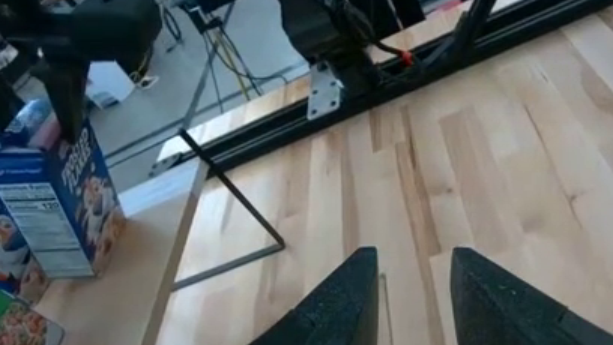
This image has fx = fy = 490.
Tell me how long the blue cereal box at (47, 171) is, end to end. My estimate is 13.4 cm.
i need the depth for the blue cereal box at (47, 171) It's about 32.4 cm away.
